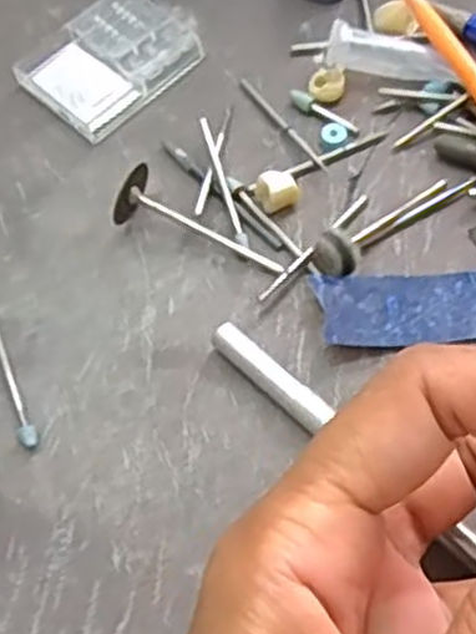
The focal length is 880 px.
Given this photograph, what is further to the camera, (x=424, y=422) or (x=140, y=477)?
(x=140, y=477)

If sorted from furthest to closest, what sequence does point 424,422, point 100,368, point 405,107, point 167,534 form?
point 405,107, point 100,368, point 167,534, point 424,422

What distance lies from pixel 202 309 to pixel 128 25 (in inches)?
3.74

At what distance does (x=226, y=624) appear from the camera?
0.449ft

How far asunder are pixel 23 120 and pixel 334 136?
9.0cm

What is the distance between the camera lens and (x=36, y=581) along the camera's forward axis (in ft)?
0.67

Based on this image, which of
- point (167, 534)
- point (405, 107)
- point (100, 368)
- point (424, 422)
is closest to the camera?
point (424, 422)

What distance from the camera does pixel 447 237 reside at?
0.779 feet

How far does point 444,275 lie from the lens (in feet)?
0.76

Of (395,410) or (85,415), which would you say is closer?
(395,410)

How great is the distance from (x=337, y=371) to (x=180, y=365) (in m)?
0.04

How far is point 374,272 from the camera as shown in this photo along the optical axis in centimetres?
23.4

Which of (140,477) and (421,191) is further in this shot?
(421,191)

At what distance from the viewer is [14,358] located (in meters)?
0.23

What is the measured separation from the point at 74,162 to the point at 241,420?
0.308 ft

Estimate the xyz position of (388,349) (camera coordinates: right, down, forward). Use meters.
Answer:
(0.038, 0.008, 0.222)

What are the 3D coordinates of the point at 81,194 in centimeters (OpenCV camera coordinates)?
(-4.2, -3.3, 25.8)

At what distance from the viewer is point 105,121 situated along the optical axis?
0.27m

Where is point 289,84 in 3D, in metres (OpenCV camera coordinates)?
(0.016, -0.067, 0.267)

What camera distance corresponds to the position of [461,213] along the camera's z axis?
240 mm

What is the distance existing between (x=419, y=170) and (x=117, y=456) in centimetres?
11.5

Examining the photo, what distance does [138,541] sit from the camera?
0.679ft

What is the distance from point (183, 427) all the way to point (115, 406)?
0.02 m
